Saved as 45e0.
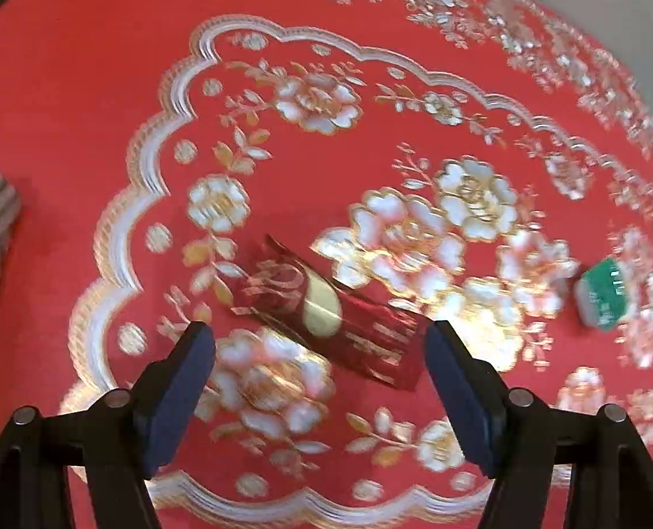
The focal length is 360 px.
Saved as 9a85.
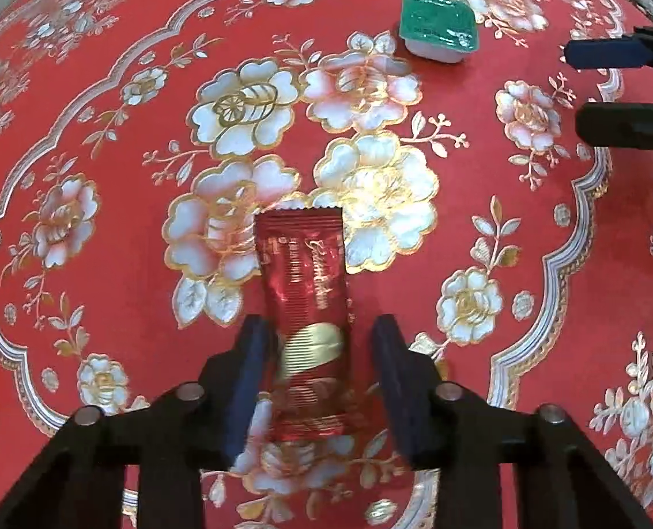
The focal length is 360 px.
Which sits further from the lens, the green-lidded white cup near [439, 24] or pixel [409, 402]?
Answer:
The green-lidded white cup near [439, 24].
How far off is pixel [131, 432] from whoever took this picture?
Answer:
6.6 cm.
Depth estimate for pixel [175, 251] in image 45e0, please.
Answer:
14.2 cm.
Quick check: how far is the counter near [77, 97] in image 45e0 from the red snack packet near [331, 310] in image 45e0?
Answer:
18.0 cm.
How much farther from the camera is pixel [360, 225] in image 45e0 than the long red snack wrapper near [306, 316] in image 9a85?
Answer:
5.0 cm.
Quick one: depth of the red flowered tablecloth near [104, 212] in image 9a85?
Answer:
14.2 cm.
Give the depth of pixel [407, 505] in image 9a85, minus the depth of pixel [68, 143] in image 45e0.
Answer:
-2.6 cm.
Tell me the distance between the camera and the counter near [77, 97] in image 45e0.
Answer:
14.7 cm.
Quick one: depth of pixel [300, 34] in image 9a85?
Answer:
16.9 cm.
